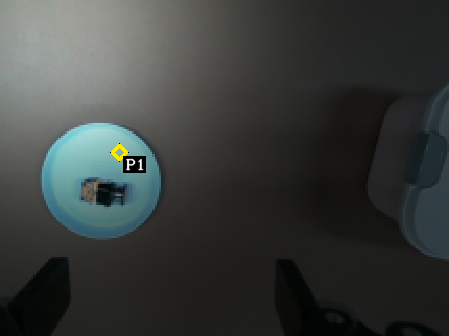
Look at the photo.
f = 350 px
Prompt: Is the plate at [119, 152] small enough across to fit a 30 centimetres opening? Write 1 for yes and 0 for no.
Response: 1

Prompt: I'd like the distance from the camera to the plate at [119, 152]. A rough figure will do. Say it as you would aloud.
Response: Fifty-six centimetres.

